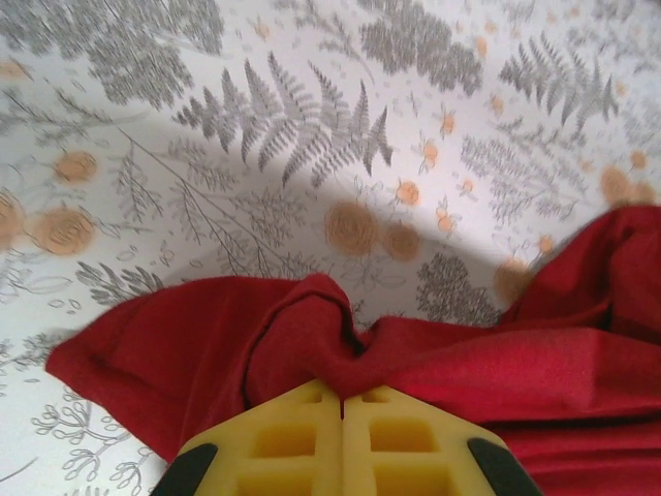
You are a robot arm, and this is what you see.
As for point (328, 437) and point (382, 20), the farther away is point (382, 20).
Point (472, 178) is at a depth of 33.4 cm.
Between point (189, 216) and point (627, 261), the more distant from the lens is point (627, 261).
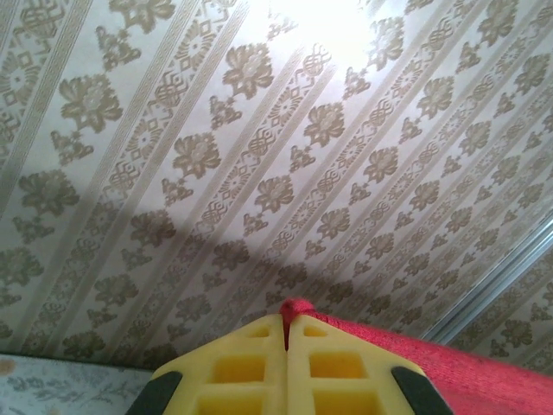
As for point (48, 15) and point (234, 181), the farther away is point (234, 181).
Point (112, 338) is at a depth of 59.9 cm.
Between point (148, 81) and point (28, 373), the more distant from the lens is point (28, 373).
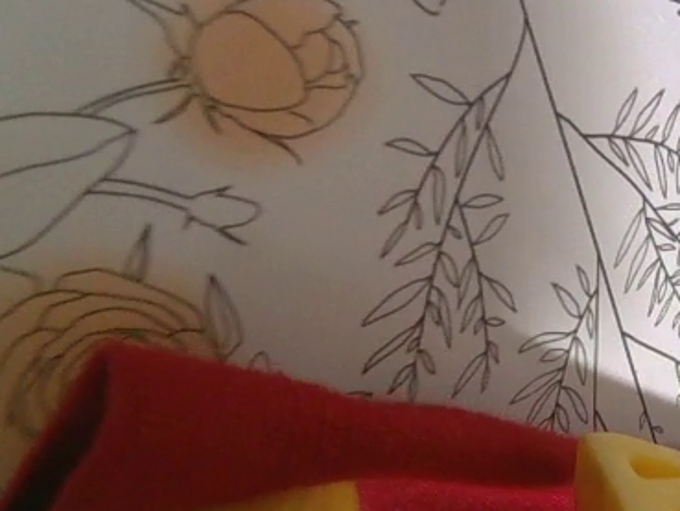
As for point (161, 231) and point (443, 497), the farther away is point (443, 497).
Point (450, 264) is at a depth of 9.5 cm.
